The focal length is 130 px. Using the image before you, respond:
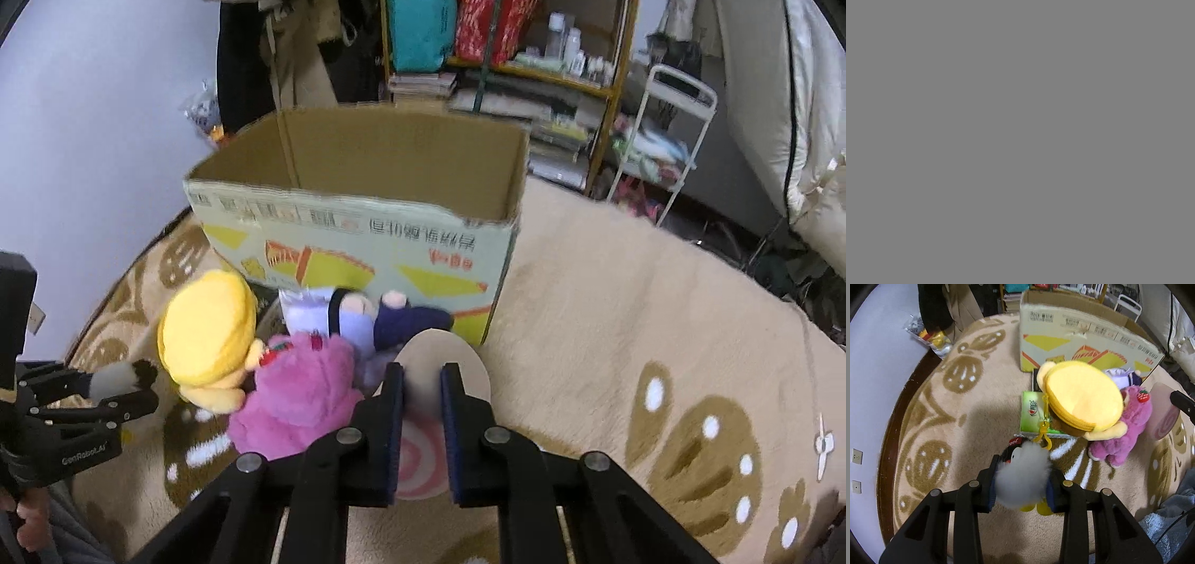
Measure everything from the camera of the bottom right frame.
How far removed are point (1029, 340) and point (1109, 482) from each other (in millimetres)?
226

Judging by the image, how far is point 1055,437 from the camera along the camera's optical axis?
15.9cm

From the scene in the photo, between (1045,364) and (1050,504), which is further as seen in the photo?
(1045,364)

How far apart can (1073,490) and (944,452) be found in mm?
185

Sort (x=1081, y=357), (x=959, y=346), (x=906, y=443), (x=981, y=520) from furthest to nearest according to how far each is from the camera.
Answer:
1. (x=959, y=346)
2. (x=906, y=443)
3. (x=1081, y=357)
4. (x=981, y=520)

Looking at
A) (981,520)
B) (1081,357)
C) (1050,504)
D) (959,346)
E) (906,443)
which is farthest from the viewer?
(959,346)

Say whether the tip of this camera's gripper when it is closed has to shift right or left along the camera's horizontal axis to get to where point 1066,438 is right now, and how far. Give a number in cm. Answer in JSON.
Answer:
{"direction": "right", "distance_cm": 6.0}

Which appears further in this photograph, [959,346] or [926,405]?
[959,346]

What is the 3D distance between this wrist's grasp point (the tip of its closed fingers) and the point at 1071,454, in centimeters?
7.3

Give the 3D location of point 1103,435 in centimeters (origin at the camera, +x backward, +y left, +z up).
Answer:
(-10.8, -7.8, -1.0)

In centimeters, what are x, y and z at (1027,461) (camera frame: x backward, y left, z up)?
(-9.1, -0.5, -2.6)

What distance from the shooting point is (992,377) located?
0.213 m

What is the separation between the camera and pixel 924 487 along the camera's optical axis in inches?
6.04

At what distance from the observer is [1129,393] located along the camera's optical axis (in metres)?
0.111

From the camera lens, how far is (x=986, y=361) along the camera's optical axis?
0.757 ft

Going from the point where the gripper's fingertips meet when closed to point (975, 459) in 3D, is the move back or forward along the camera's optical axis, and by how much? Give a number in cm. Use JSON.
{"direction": "forward", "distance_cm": 3.5}

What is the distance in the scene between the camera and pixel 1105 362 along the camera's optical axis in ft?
0.510

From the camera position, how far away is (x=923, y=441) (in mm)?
183

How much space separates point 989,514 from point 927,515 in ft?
0.361

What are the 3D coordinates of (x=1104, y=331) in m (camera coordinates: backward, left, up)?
(-0.109, -0.103, 0.113)

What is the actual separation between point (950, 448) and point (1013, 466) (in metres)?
0.134

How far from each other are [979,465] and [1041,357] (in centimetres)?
17.0

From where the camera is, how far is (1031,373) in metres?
0.205

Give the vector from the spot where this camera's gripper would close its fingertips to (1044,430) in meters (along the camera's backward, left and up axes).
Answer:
(-0.003, -0.024, 0.028)

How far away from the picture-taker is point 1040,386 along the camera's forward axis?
0.132 m

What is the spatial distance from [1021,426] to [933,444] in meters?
0.150
